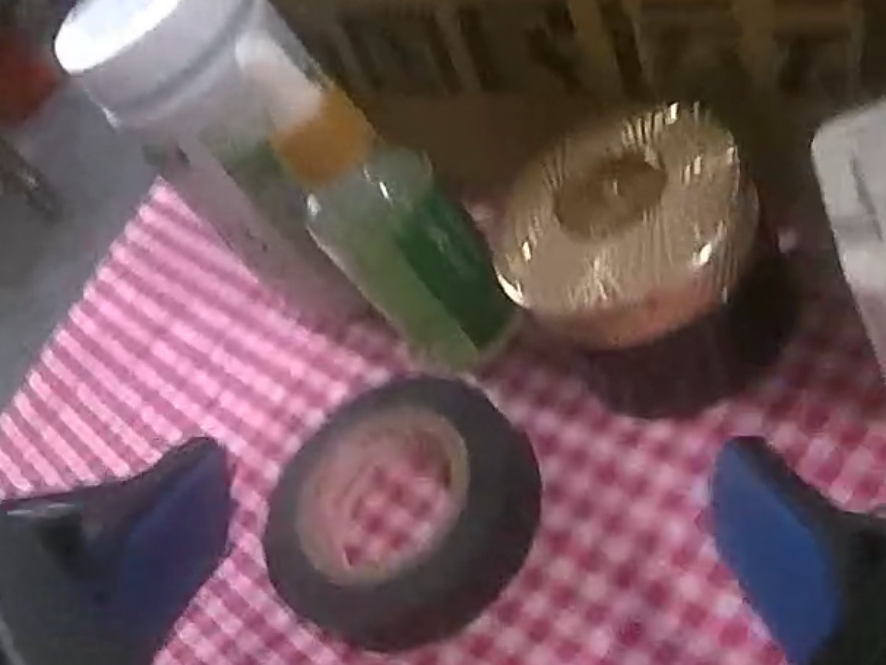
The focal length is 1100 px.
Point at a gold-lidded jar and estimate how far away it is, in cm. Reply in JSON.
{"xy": [630, 238], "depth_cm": 21.2}
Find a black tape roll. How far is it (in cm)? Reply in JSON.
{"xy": [420, 595], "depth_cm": 21.1}
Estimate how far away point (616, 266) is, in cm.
21.0
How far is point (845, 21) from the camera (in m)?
0.195
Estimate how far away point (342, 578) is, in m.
0.222
